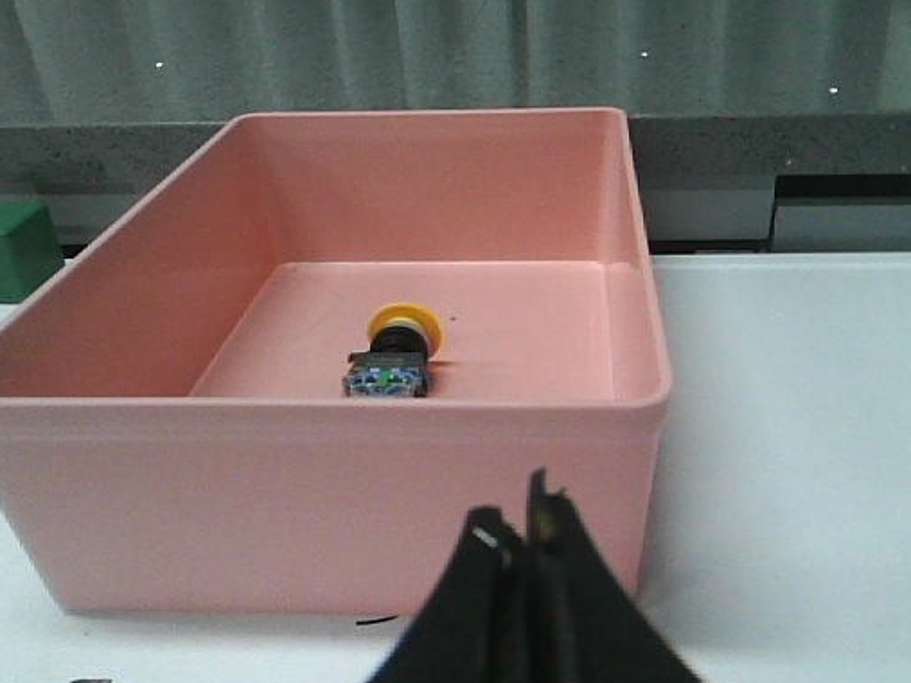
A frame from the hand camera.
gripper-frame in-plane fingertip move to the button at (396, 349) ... 0.059 m to the left, then 0.090 m down
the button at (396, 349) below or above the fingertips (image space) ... above
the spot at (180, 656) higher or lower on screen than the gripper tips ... lower
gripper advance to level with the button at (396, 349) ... 0.303 m
